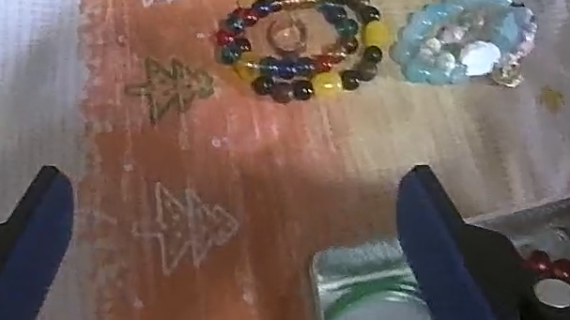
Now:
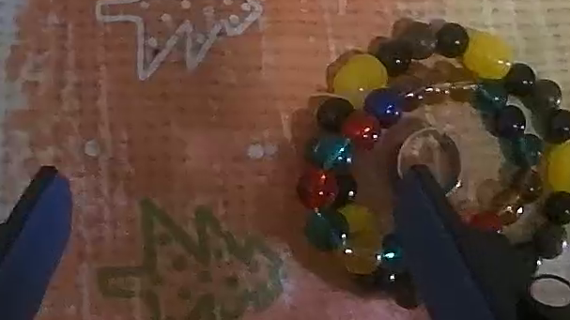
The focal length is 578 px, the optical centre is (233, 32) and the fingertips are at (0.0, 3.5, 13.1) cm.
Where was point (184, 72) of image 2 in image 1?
[165, 3]
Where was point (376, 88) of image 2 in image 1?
[258, 0]
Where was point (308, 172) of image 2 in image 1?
[223, 37]
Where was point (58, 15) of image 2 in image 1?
out of view
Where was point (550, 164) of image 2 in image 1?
[365, 33]
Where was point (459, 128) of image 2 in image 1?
[307, 17]
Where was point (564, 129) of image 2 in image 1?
[371, 16]
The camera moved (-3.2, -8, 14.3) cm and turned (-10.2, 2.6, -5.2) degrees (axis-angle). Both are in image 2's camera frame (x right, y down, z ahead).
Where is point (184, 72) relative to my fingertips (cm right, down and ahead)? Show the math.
Same point in image 1: (165, 3)
Lens distortion: small
Corrected for the turn = (165, 3) rotated by (10.2, -2.6, 5.2) degrees = (144, -110)
Disparity in y = -110 − 72 = -182 px
Pixels from centre = -110 − 32 = -142 px
Depth = (focal length × move down − pixels from centre × move ahead) ÷ disparity = (578 × (-8) − (-142) × 14.3) ÷ (-182) = (-4624 − (-2030.6)) ÷ (-182) = -2593.4 ÷ (-182) = 14.2 cm
Right of the camera = (x − centre x) × depth ÷ focal length = (184 − 233) × 14.2 ÷ 578 = -1.2 cm
Down from the camera = (y − centre y) × depth ÷ focal length = (72 − 32) × 14.2 ÷ 578 = 1.0 cm
From the fingertips = (right, down, depth) − fingertips = (-1.2, 1.0, 14.2) − (0.0, 3.5, 13.1) = (-1.2, -2.5, 1.1) cm
Would closing now pinch that exact spot? no
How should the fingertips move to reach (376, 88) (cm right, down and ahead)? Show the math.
Same point in image 1: (258, 0)
Lens distortion: small
Corrected for the turn = (258, 0) rotated by (10.2, -2.6, 5.2) degrees = (240, -104)
Disparity in y = -104 − 88 = -192 px
Pixels from centre = -104 − 32 = -136 px
Depth = (focal length × move down − pixels from centre × move ahead) ÷ disparity = (578 × (-8) − (-136) × 14.3) ÷ (-192) = (-4624 − (-1944.8)) ÷ (-192) = -2679.2 ÷ (-192) = 14.0 cm
Right of the camera = (x − centre x) × depth ÷ focal length = (376 − 233) × 14.0 ÷ 578 = 3.5 cm
Down from the camera = (y − centre y) × depth ÷ focal length = (88 − 32) × 14.0 ÷ 578 = 1.4 cm
From the fingertips = (right, down, depth) − fingertips = (3.5, 1.4, 14.0) − (0.0, 3.5, 13.1) = (3.5, -2.1, 0.9) cm
Would closing now pinch that exact spot? maybe
